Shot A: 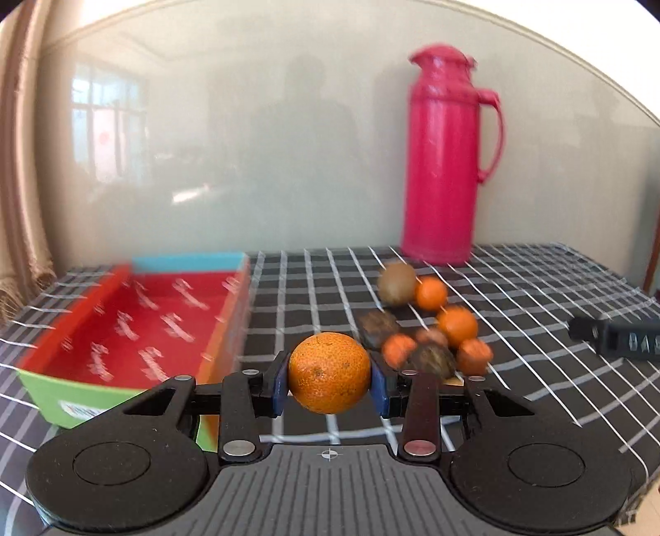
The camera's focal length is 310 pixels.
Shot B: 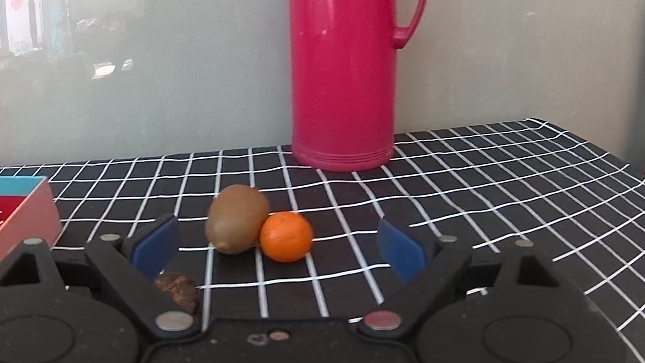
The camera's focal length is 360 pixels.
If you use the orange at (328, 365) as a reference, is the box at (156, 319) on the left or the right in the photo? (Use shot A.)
left
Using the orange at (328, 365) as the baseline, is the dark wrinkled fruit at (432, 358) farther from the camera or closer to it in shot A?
farther
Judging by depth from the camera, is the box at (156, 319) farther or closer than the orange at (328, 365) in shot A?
farther
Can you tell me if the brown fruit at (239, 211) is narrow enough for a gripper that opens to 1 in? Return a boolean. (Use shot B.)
False
